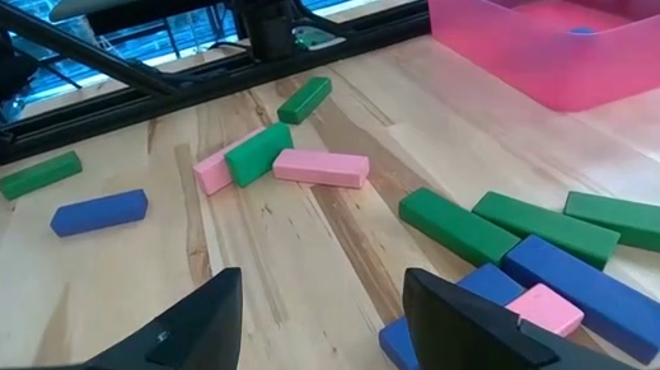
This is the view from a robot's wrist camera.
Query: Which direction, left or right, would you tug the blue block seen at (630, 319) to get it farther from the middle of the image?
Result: Right.
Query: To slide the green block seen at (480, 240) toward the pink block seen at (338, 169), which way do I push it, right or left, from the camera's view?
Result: Left.
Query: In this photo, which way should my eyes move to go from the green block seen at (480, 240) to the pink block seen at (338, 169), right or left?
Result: Left.
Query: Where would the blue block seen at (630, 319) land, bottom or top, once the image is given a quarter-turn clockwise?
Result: Bottom.
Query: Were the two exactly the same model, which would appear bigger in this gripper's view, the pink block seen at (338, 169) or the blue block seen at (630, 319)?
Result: The blue block.
